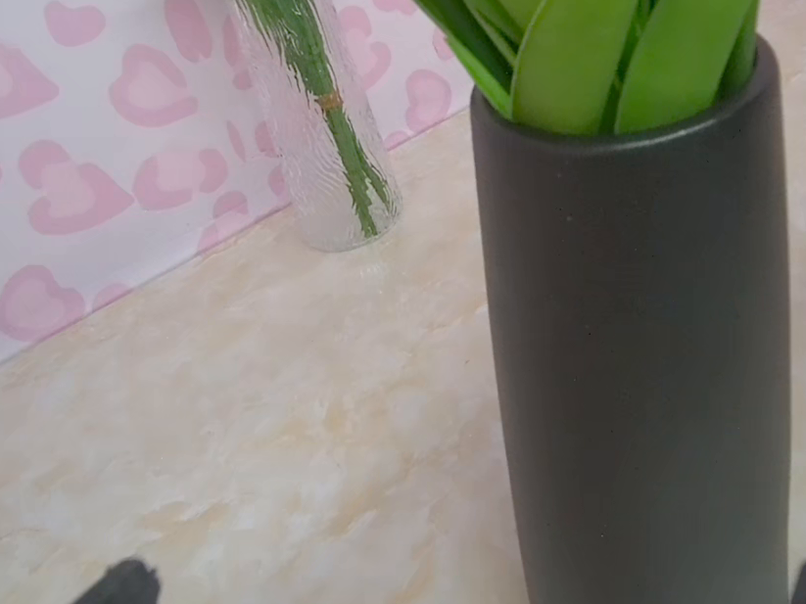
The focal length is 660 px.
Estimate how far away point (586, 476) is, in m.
0.17
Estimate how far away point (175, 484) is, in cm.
36.3
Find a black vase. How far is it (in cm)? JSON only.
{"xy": [637, 229], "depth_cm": 13.2}
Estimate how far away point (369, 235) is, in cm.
50.3
